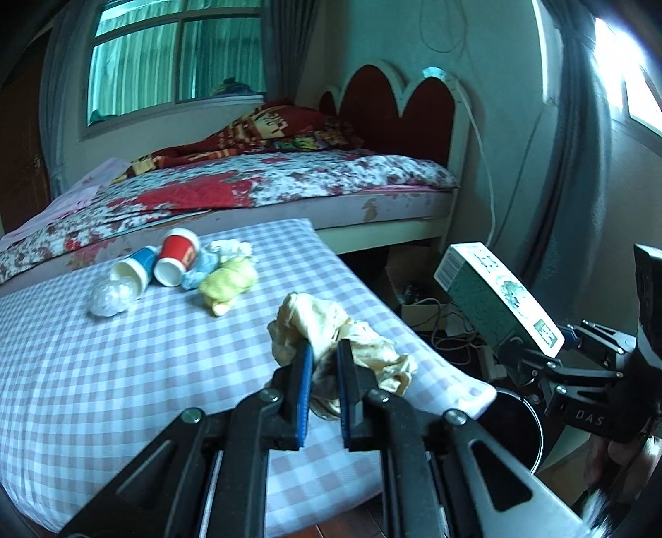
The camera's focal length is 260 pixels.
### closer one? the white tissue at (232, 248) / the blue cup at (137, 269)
It's the blue cup.

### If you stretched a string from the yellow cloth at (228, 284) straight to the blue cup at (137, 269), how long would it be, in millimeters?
It's about 160 millimeters.

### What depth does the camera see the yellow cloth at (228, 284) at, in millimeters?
Looks like 301 millimeters.

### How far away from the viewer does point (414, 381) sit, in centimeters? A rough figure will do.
That's 23 centimeters.

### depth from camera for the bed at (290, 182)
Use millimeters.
Looks like 622 millimeters.

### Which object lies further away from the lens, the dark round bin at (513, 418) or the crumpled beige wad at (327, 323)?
The dark round bin is deeper.

